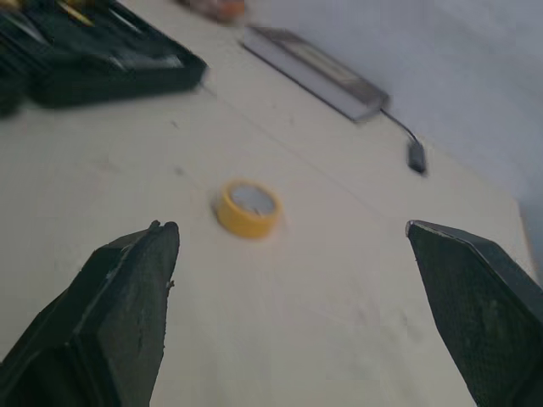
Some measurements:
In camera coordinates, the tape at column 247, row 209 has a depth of 23.7 cm.
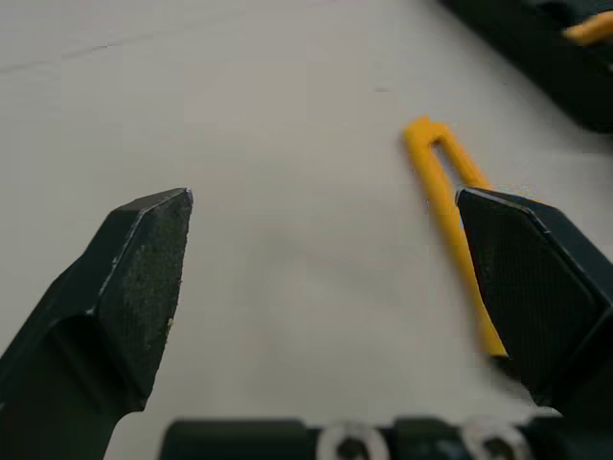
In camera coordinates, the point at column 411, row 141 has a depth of 20.4 cm.
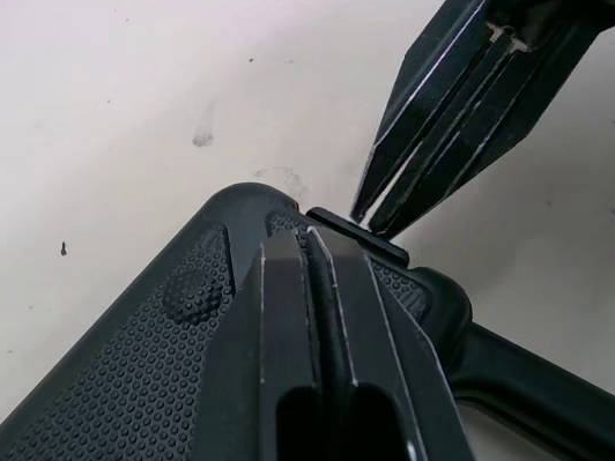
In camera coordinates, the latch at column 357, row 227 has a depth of 11.9 cm.
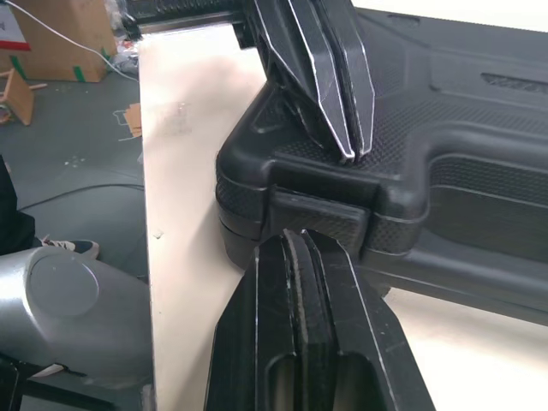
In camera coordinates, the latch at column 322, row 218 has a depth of 10.6 cm.
